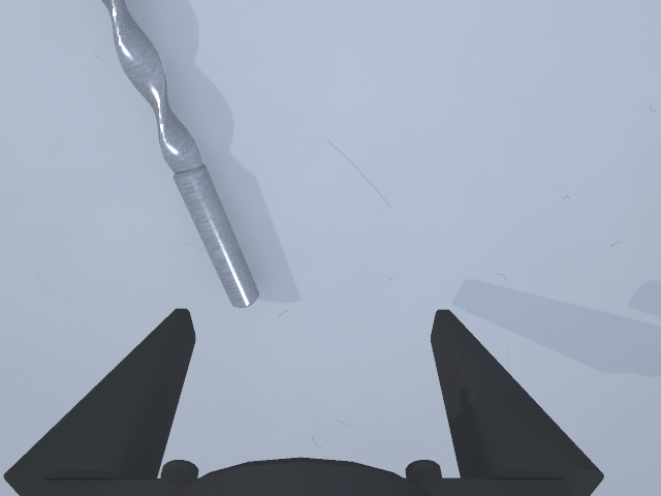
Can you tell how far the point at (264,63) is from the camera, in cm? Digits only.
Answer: 12.6
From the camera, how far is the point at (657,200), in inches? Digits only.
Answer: 5.7
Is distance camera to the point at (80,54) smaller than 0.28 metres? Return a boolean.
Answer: true
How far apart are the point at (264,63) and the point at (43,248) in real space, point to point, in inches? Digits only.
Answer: 4.0
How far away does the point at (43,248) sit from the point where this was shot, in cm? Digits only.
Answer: 15.6
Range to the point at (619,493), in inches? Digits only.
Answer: 8.5
